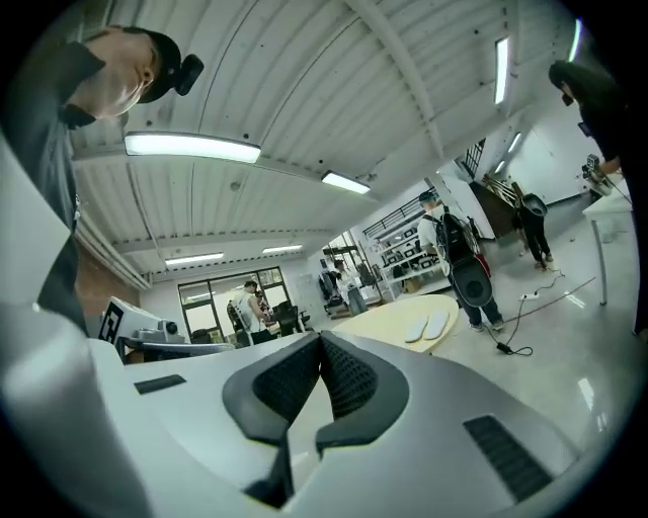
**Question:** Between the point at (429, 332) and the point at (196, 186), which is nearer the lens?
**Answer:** The point at (429, 332).

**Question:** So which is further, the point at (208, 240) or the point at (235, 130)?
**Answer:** The point at (208, 240).

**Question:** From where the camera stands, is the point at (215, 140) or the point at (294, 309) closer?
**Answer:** The point at (215, 140).

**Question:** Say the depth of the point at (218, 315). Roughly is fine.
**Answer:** 3.8m.

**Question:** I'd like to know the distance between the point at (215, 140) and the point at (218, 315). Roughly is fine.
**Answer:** 4.6m.

